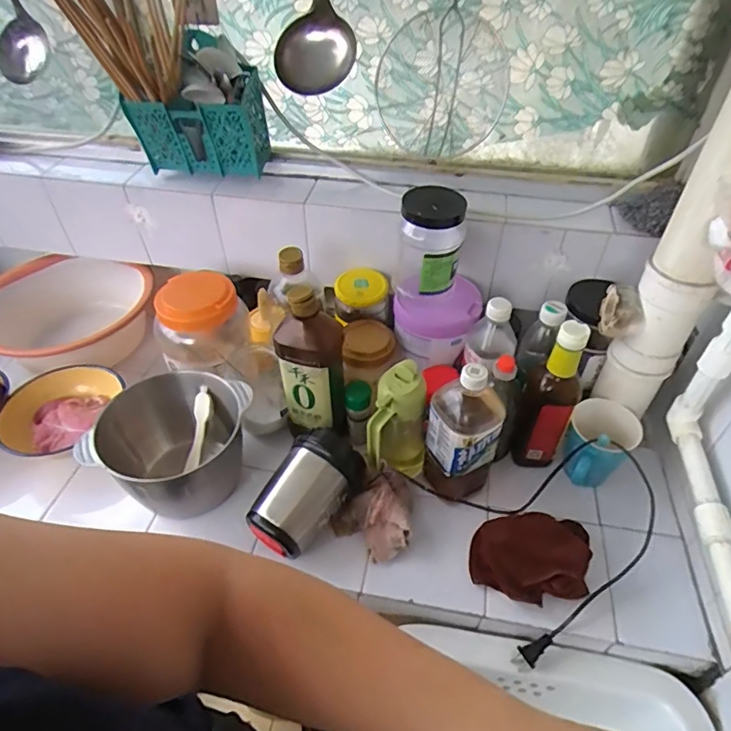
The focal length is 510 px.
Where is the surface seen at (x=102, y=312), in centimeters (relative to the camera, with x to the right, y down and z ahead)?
(-50.6, -10.1, 98.1)

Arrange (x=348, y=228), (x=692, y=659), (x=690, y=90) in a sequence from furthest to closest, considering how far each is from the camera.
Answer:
(x=348, y=228) → (x=690, y=90) → (x=692, y=659)

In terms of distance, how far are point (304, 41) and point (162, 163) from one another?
305 mm

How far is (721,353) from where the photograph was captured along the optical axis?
56.9cm

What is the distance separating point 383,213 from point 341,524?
1.650 feet

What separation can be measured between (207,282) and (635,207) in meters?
0.613

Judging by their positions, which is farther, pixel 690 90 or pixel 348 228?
pixel 348 228

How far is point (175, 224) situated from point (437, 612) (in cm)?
71.6

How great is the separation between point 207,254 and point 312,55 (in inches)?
16.00

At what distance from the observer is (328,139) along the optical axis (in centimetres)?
78.8

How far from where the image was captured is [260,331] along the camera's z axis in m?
0.867

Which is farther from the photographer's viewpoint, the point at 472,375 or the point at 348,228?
the point at 348,228

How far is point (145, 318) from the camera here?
895 mm

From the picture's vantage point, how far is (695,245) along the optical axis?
1.761ft

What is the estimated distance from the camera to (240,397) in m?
0.678

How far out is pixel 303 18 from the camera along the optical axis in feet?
2.183

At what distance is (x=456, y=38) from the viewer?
665 mm

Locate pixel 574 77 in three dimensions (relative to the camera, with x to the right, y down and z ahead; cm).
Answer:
(27.9, -38.4, 68.1)

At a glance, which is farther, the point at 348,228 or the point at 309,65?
the point at 348,228

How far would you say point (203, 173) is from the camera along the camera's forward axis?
791 mm

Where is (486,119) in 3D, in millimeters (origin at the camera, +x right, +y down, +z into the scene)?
(174, -355, 737)

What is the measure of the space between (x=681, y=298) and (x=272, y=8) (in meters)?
0.637

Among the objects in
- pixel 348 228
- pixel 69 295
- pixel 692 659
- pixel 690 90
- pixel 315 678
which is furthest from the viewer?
pixel 69 295
